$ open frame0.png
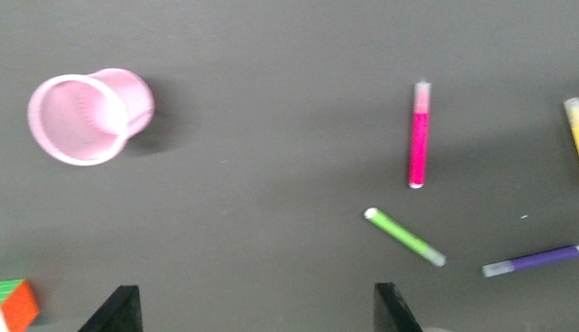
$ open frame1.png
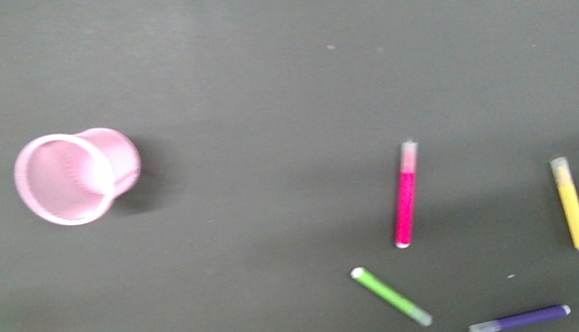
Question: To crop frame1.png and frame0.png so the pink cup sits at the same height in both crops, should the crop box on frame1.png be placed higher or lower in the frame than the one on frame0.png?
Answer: Lower

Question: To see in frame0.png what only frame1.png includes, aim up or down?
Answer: Up

